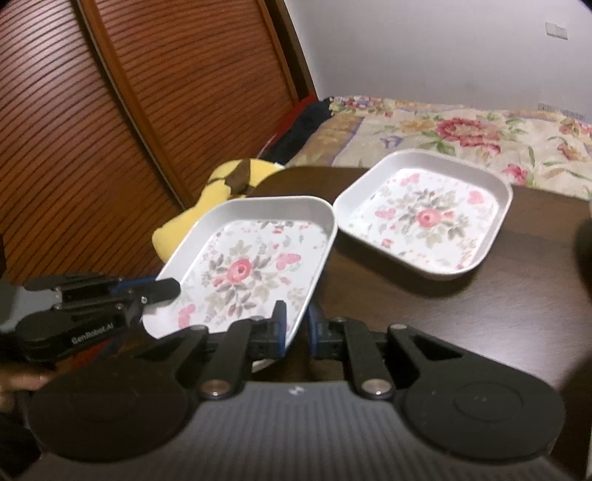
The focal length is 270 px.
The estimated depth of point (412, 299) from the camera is 17.9 cm.
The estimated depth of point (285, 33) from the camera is 90.7 cm.
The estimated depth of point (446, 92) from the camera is 131.5 cm.
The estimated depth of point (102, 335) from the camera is 13.6 cm.
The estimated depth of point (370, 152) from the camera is 83.7 cm.
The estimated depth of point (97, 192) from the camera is 55.6 cm.
